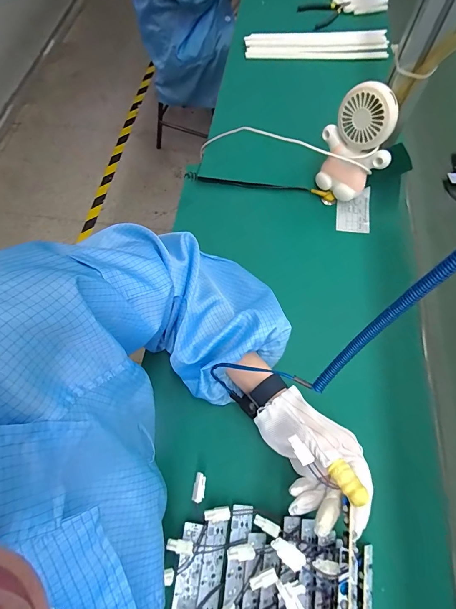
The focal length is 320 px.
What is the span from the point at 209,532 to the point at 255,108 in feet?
3.072

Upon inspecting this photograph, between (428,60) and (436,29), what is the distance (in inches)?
1.17

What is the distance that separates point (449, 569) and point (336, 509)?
6.19 inches

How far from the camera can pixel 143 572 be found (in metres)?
0.254

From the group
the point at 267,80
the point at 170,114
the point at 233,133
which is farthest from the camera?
the point at 170,114

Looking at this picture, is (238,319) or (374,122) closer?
(238,319)

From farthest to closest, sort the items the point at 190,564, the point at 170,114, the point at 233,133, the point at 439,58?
the point at 170,114
the point at 233,133
the point at 439,58
the point at 190,564

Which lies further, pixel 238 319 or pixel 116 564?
pixel 238 319

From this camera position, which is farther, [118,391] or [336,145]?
[336,145]

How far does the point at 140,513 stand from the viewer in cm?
25.2

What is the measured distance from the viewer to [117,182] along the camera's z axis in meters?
1.617

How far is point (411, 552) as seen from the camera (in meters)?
0.367

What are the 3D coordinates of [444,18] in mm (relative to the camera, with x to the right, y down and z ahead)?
(236, -313, 355)

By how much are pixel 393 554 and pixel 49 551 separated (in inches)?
14.76

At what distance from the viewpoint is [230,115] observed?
876 mm

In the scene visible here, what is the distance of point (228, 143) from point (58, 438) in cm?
51.8

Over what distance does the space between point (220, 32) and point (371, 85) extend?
1077mm

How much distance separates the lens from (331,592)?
1.045ft

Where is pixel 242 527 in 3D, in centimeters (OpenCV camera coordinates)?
(1.4, 23.3, 34.2)

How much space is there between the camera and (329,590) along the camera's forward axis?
1.039 ft

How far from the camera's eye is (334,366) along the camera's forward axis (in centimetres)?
28.5

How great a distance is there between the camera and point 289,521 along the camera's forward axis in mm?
345

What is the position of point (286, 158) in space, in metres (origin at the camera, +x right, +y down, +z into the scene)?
(0.095, -0.240, 0.524)
